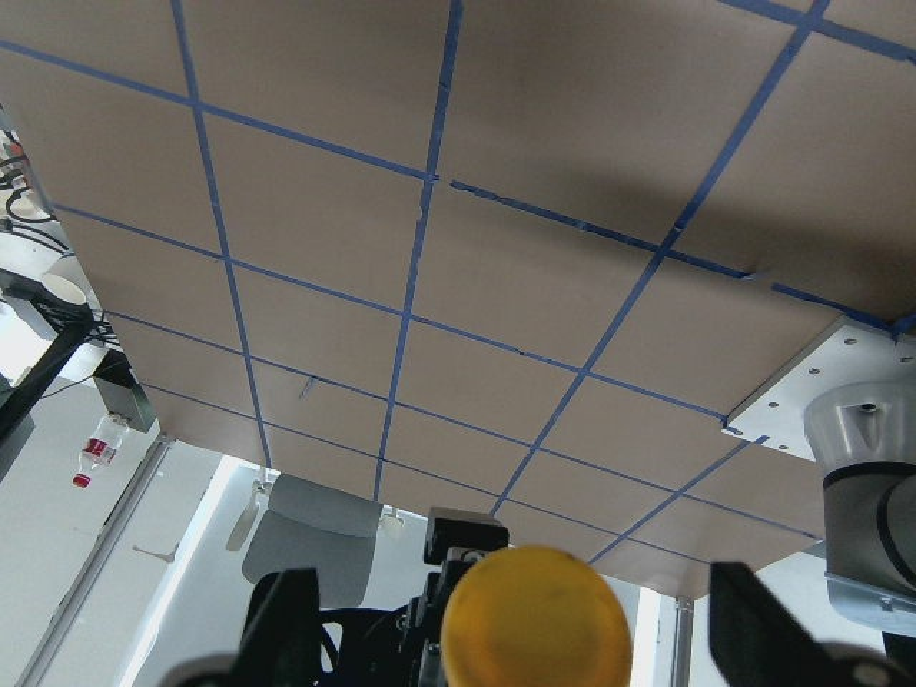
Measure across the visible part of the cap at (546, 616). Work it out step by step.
Actual span ≈ 4.3 cm
Edge pixels: (444, 616), (624, 616)
Span in pixels = 624 − 444 = 180 px
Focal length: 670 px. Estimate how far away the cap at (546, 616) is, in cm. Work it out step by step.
Distance = focal length × actual span ÷ span in pixels = 670 × 4.3 ÷ 180 = 16.0 cm
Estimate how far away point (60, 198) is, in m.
0.84
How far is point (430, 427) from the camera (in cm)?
109.2
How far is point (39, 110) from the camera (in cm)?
71.5
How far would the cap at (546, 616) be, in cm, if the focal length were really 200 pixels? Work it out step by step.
Distance = focal length × actual span ÷ span in pixels = 200 × 4.3 ÷ 180 = 4.8 cm
